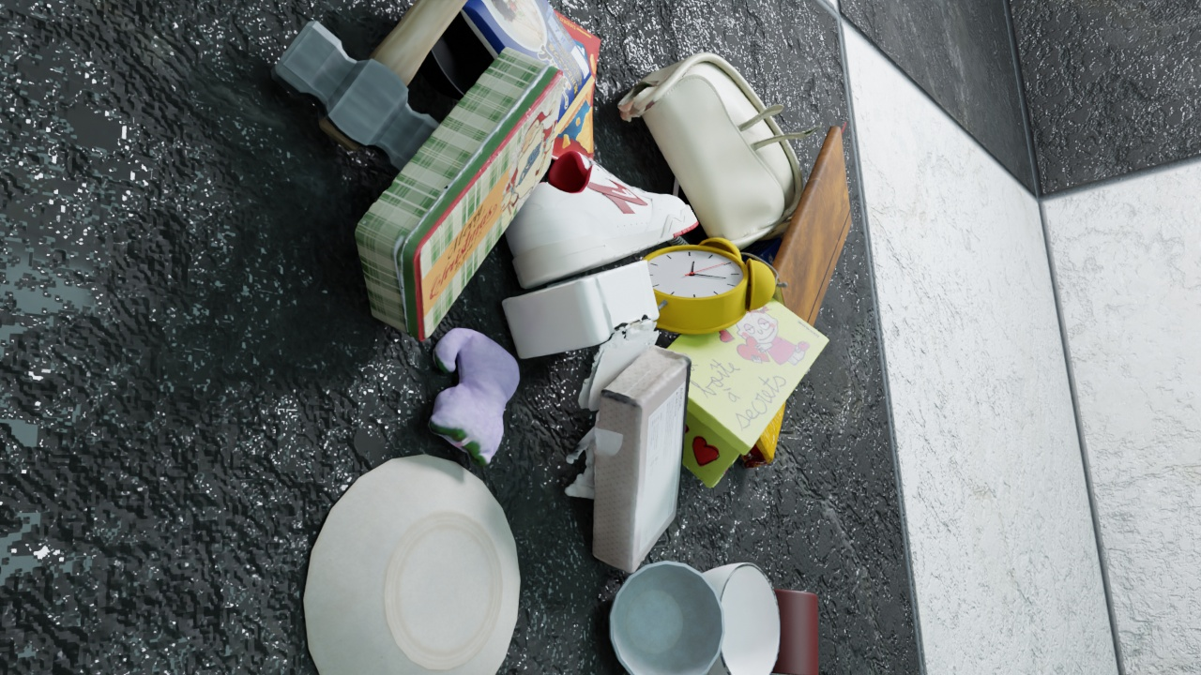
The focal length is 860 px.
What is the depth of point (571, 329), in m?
0.68
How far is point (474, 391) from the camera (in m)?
0.64
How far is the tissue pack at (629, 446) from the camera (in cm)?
73.2
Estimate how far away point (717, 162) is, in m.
0.86
